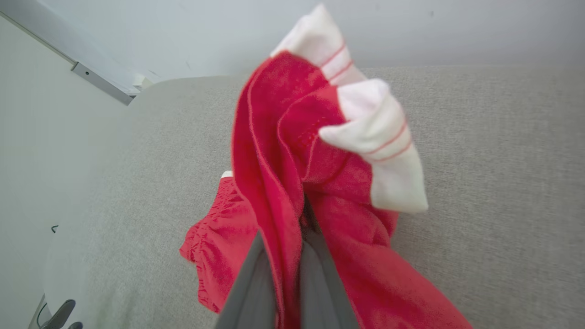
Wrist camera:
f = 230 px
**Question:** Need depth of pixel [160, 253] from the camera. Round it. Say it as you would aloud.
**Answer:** thirty centimetres

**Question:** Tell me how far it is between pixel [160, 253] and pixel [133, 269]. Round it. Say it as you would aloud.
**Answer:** six centimetres

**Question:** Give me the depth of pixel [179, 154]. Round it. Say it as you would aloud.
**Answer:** thirty-six centimetres

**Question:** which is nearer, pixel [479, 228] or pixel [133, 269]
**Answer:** pixel [479, 228]

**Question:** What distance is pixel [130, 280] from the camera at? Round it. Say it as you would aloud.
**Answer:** thirty-one centimetres

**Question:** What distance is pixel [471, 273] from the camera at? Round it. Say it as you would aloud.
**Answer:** sixteen centimetres

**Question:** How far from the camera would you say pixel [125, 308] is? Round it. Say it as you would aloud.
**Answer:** thirty centimetres

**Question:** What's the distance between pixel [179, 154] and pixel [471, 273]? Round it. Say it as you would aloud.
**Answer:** thirty-nine centimetres

